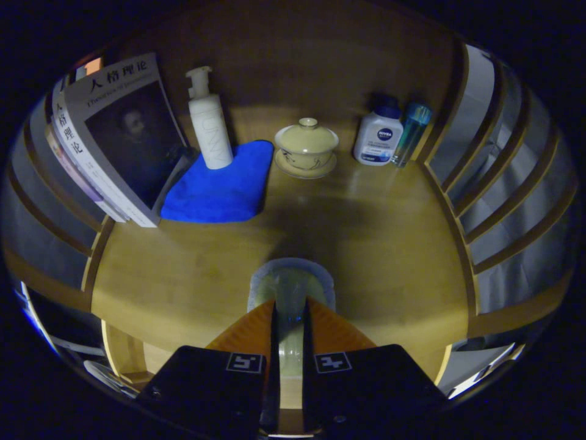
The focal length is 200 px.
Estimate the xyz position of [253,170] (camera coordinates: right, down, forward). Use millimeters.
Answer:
(-54, -78, 259)

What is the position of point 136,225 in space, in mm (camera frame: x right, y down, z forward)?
(-235, 8, 224)

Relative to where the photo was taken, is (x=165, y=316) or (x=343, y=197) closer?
(x=165, y=316)

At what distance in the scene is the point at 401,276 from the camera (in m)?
0.188

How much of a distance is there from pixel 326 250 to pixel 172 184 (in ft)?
0.799

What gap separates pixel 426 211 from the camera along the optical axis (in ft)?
0.791

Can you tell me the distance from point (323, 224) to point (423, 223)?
145mm

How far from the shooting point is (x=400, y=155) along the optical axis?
279 mm

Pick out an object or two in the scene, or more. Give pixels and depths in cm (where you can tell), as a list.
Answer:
- white lotion bottle [379, 137]: 23.6 cm
- back stand leaning books [117, 140]
- white pump bottle [209, 123]: 20.7 cm
- blue cloth [221, 183]: 24.4 cm
- teal bottle [411, 132]: 23.0 cm
- saucer [306, 173]: 25.8 cm

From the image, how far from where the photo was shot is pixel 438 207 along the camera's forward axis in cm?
24.5

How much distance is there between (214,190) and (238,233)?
7.1cm

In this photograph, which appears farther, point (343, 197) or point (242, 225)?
point (343, 197)

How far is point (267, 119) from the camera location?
252mm

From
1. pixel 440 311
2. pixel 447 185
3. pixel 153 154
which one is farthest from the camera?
pixel 447 185

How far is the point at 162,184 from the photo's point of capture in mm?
230

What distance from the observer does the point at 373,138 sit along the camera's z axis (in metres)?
0.240

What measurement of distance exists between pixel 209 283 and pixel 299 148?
0.202 m

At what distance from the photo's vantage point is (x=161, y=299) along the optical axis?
0.551 ft
